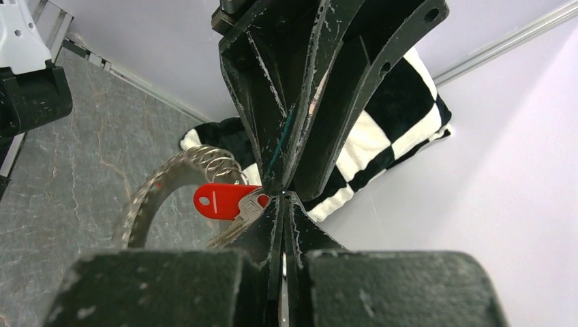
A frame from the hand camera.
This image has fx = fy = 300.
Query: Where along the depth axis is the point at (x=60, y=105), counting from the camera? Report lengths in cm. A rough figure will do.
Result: 34 cm
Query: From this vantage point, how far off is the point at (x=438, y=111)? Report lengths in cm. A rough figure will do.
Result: 74 cm
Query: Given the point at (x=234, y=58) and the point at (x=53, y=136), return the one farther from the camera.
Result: the point at (x=53, y=136)
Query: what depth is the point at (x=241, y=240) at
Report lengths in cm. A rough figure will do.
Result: 9 cm
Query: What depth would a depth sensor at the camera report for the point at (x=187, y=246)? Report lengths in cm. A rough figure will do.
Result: 56 cm
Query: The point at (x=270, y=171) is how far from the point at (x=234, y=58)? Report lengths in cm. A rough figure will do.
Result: 7 cm
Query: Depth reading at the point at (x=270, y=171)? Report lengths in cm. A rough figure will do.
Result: 14 cm
